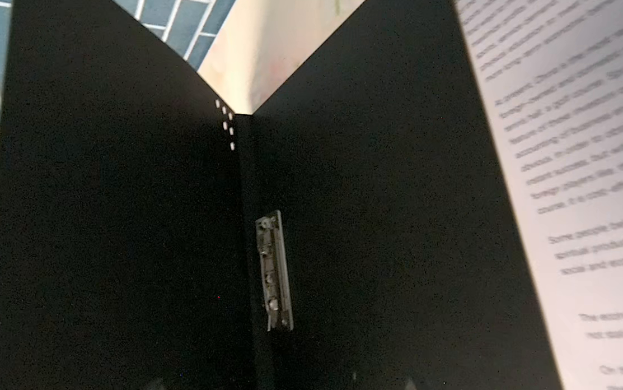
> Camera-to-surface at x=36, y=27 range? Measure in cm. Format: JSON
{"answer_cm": 15.8}
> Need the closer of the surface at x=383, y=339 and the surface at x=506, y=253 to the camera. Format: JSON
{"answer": "surface at x=506, y=253"}
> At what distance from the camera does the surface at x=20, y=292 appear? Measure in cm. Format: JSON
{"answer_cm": 14.1}
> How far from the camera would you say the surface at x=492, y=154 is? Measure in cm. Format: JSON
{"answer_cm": 19.3}
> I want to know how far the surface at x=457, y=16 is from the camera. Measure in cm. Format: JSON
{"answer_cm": 20.2}
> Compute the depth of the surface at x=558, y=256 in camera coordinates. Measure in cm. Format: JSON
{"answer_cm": 17.4}
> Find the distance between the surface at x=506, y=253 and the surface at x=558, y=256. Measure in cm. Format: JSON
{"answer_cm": 2.2}
